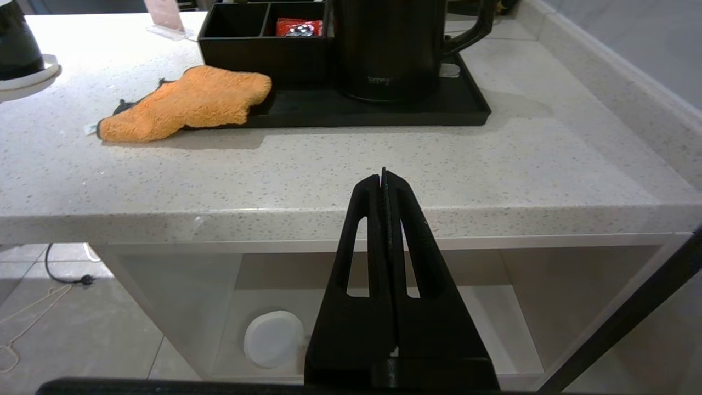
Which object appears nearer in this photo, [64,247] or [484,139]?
[484,139]

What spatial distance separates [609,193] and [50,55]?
77.2 centimetres

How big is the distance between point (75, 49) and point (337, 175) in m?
0.573

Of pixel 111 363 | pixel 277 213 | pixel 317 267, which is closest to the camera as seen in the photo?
pixel 277 213

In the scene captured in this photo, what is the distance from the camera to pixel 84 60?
0.560m

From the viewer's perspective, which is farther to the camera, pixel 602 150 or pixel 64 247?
pixel 64 247

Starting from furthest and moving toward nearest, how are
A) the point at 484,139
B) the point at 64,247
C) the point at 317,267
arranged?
the point at 64,247 → the point at 317,267 → the point at 484,139

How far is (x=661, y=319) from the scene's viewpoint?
1.325 ft

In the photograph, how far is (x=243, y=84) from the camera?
432mm

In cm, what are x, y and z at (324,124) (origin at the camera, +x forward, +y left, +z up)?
(40.1, 3.2, 8.8)

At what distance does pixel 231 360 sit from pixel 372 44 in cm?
55.0

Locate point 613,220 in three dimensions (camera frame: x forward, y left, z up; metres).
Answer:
(0.324, -0.242, -0.017)

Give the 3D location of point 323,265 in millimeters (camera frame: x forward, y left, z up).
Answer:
(729, 60, -132)

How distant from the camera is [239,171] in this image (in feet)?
1.155

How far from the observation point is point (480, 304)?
0.667 m

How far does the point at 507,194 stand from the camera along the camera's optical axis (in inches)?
12.83

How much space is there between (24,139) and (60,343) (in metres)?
1.038

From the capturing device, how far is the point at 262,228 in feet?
1.046

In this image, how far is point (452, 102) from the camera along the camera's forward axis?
1.399ft

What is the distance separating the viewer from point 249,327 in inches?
24.77

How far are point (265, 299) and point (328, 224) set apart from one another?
0.429m

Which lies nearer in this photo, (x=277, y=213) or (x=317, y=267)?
(x=277, y=213)

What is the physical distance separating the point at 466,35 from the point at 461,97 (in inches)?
2.82
